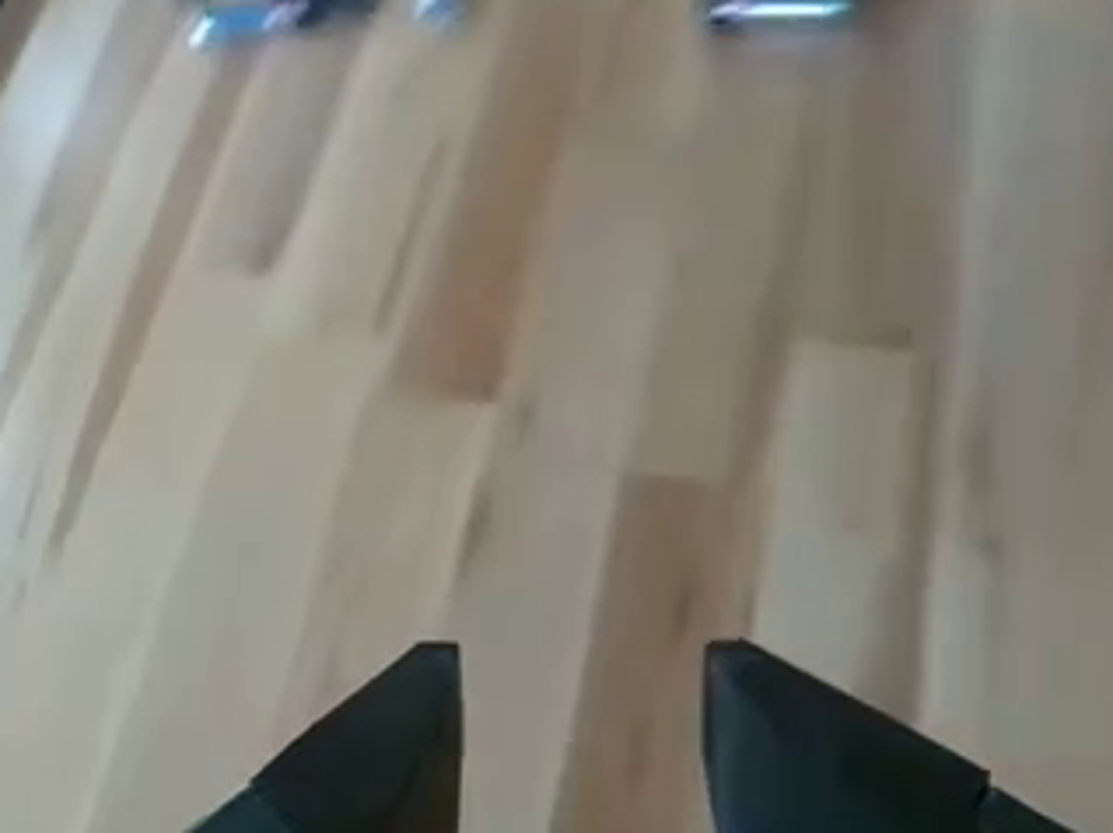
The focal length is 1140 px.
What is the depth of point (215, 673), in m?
0.341
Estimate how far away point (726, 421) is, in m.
0.336
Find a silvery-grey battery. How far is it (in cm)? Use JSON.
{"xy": [747, 1], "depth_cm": 39.2}
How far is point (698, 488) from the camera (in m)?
0.329
